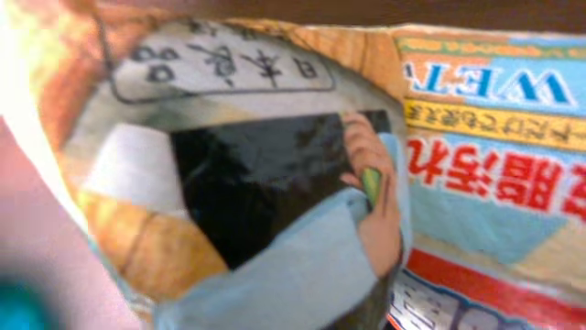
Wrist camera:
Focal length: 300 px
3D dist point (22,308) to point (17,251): 2.5 centimeters.
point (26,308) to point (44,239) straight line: 3.2 centimeters.
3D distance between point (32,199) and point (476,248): 14.0 centimeters.
